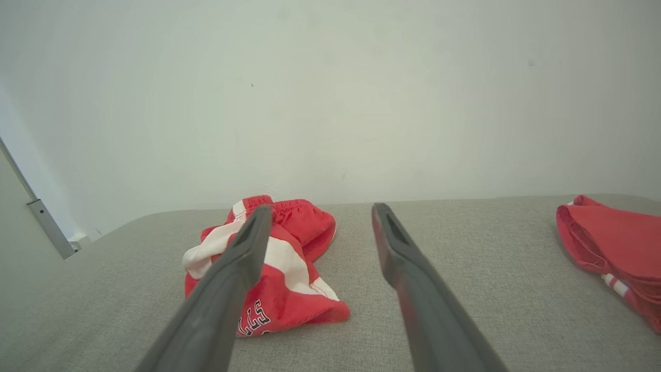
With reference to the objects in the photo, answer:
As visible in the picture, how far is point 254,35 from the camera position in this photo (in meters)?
0.539

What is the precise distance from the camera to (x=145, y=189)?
0.808 meters

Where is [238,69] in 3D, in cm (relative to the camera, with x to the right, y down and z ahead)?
(-20.3, -26.6, 57.6)

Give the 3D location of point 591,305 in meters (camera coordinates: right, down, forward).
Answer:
(0.226, 0.102, 0.202)

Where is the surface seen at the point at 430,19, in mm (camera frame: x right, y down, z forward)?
(189, -303, 452)

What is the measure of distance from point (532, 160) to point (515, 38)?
236 millimetres

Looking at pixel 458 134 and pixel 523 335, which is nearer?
pixel 523 335

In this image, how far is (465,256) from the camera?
0.918ft

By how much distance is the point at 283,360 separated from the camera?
206 mm

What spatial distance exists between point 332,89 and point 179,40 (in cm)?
38.9

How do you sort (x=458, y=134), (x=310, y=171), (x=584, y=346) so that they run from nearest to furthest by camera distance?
(x=584, y=346)
(x=458, y=134)
(x=310, y=171)

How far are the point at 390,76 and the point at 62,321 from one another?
2.067 feet

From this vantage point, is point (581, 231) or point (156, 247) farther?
point (156, 247)

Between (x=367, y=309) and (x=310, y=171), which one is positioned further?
(x=310, y=171)

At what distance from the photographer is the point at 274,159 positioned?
0.645 m

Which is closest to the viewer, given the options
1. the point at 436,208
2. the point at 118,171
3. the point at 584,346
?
the point at 584,346

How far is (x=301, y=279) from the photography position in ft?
0.787

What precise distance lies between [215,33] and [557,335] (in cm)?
72.9

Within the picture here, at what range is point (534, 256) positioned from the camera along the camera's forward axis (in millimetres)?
265

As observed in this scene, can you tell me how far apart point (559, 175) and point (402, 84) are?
0.369m

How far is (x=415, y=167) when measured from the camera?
56.4 centimetres

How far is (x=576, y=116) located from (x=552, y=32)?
16.0 centimetres

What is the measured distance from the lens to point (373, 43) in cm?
48.9
